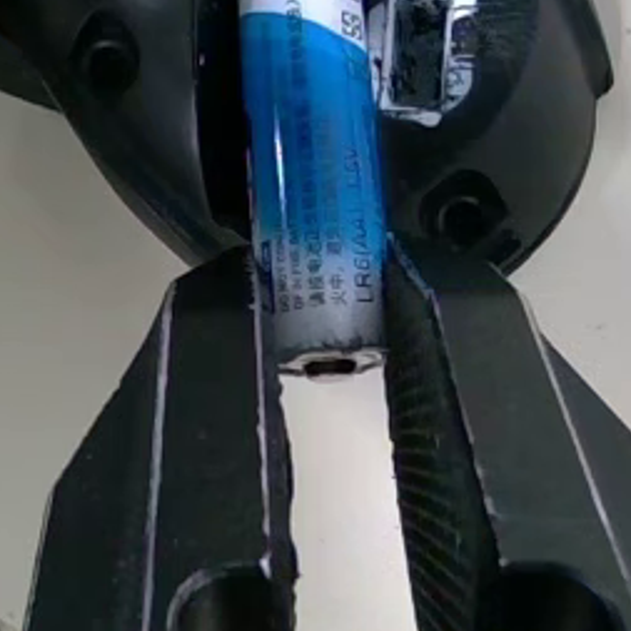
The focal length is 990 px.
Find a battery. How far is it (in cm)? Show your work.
Pixel: (317, 233)
Opposite edges: (249, 146), (374, 138)
Span in the image = sqrt((374 - 249)^2 + (146 - 138)^2) = 125 px
Actual span ≈ 1.2 cm
Depth = focal length * actual span / span in the image = 990 * 1.2 / 125 = 9.5 cm
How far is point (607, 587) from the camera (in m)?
0.058
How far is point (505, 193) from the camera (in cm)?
10.5
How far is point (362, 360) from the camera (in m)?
0.093
